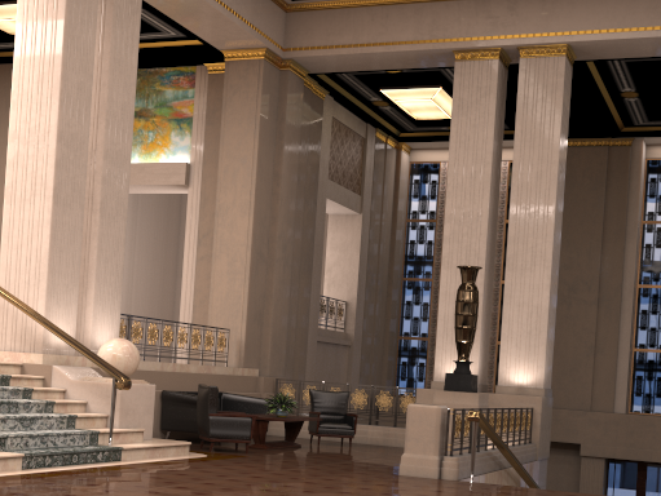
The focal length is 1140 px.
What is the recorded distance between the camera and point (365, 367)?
961 inches

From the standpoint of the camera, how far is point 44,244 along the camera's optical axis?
1334cm

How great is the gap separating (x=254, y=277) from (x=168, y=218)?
9.42m

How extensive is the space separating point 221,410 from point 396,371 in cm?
941

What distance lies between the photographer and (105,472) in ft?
34.7

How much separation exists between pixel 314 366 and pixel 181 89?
568 cm

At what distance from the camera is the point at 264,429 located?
15.3 meters

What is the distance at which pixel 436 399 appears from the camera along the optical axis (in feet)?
53.9

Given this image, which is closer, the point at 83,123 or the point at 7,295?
the point at 7,295

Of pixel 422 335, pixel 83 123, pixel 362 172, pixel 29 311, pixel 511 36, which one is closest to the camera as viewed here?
pixel 29 311

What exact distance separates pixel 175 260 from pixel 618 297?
10.7 m

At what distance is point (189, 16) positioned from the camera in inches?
692

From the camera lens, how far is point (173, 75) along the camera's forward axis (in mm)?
20510

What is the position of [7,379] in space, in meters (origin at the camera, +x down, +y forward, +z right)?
(1.45, 12.42, -3.60)

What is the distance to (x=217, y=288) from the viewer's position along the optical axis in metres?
18.8

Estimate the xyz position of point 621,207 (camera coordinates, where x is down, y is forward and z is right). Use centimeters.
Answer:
(-80, 2418, 597)

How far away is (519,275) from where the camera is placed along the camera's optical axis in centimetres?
1790

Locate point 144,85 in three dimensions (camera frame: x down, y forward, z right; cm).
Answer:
(-290, 2070, -335)

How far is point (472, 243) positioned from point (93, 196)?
6486mm

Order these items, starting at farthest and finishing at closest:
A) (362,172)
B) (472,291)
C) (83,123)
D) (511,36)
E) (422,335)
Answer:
(422,335) → (362,172) → (511,36) → (472,291) → (83,123)

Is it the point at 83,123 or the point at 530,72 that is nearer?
the point at 83,123

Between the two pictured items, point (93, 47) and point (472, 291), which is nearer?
point (93, 47)

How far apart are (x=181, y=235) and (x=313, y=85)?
333 inches
